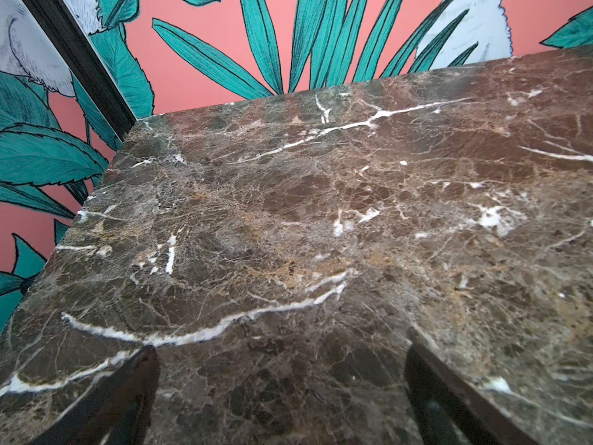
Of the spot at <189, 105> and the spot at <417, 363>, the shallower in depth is the spot at <417, 363>.
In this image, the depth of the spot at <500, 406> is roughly 5 in.
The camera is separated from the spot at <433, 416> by 3 in.
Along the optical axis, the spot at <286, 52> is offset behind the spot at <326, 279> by 7 in.
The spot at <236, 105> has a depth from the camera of 14 in.
